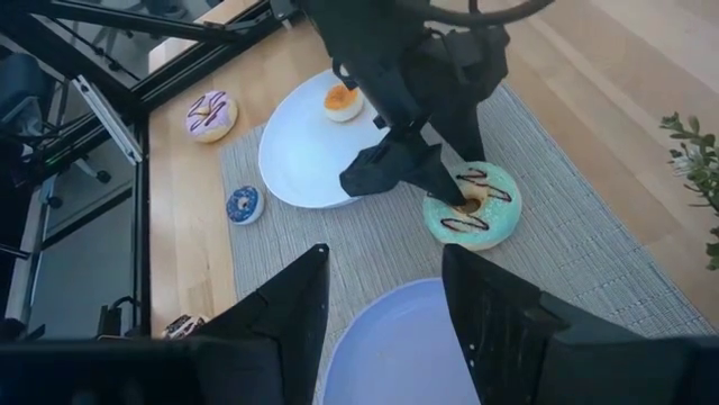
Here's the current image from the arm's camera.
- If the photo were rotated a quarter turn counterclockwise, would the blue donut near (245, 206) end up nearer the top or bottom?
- bottom
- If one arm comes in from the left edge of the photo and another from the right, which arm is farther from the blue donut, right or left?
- right
